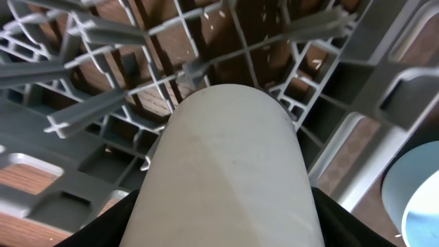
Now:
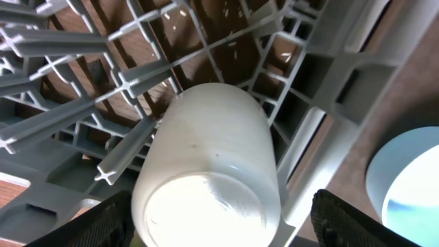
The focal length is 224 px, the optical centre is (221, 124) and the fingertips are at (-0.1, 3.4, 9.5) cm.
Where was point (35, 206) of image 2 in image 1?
[69, 194]
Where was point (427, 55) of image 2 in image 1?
out of view
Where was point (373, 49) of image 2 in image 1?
[423, 60]
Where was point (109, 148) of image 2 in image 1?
[136, 141]
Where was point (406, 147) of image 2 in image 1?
[427, 158]
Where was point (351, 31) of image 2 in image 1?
[396, 42]
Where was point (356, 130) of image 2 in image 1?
[404, 135]
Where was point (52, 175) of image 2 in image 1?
[83, 164]
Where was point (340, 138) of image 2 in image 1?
[386, 142]
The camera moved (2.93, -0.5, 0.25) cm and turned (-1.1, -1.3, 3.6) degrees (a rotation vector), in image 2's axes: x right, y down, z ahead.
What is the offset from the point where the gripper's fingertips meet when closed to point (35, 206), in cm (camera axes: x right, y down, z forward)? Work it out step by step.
In image 1: (69, 194)
Lens distortion: small
Without the rotation = (69, 194) rotated by (1.1, 1.3, -3.6) degrees = (82, 197)
Disparity in x = 82 - 35 = 47 px
Pixels from centre = 82 - 221 = -139 px
Depth = (focal length * move right - pixels from centre * move ahead) / disparity = (224 * 2.93 - (-139) * 0.25) / 47 = (656.32 - (-34.75)) / 47 = 691.07 / 47 = 14.7 cm
Right of the camera ~ -12.4 cm
Down from the camera ~ 5.5 cm
Offset = (right, down, depth) - fingertips = (-12.4, 5.5, 14.7) - (-0.1, 3.4, 9.5) = (-12.3, 2.1, 5.2) cm
If I closed now, would that point be between the fingertips? no
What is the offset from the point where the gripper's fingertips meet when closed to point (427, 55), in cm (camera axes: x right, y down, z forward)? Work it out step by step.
In image 1: out of view, so can't triangulate
Depth by eye ~ 18.5 cm
Right of the camera ~ 17.3 cm
Down from the camera ~ -5.8 cm
Offset = (right, down, depth) - fingertips = (17.3, -5.8, 18.5) - (-0.1, 3.4, 9.5) = (17.4, -9.2, 9.0) cm
If I closed now, would that point be between the fingertips? no
